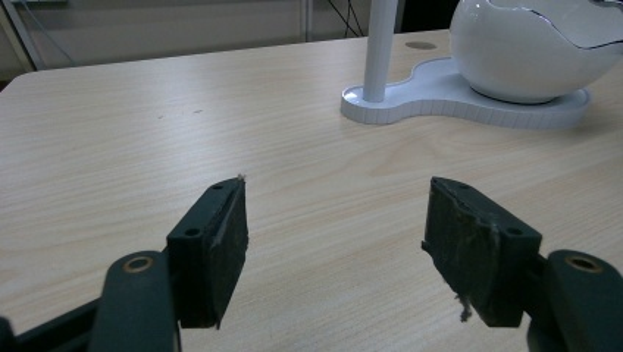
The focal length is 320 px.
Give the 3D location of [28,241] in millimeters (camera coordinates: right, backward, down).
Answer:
(-149, -166, 34)

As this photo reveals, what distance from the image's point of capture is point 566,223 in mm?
183

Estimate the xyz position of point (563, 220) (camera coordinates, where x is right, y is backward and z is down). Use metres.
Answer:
(0.147, -0.184, 0.026)

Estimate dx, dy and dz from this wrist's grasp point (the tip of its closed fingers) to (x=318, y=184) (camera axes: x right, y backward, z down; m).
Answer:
(-0.005, -0.097, -0.002)

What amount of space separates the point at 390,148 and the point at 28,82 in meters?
0.406

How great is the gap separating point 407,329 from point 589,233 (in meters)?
0.127

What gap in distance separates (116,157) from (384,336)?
0.709 feet

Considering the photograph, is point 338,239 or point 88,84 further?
point 88,84

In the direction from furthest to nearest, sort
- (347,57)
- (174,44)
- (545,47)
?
1. (174,44)
2. (347,57)
3. (545,47)

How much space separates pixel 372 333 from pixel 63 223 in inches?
6.87

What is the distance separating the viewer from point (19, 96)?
12.86 inches

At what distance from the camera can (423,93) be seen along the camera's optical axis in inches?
11.90

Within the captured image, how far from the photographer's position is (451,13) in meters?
1.284

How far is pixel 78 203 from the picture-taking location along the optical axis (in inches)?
7.52

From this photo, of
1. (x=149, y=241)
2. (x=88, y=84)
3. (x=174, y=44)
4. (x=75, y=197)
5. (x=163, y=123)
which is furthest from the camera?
(x=174, y=44)

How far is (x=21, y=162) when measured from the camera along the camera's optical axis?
226 millimetres

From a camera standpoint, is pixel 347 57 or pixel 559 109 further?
pixel 347 57

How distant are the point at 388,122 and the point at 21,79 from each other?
41.5cm

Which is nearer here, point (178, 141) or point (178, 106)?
point (178, 141)

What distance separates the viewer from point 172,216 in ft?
0.600

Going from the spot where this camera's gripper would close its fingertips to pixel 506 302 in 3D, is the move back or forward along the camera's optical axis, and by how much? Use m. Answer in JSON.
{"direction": "back", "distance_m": 0.042}

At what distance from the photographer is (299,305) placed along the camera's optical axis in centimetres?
13.9

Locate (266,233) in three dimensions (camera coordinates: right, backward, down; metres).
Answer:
(-0.024, -0.173, 0.031)

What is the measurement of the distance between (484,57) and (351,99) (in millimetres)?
114

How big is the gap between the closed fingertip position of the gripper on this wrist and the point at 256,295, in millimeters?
64

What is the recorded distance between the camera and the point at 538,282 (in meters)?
0.065

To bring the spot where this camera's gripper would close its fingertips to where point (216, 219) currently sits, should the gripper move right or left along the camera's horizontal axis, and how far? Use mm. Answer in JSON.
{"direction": "left", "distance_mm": 32}
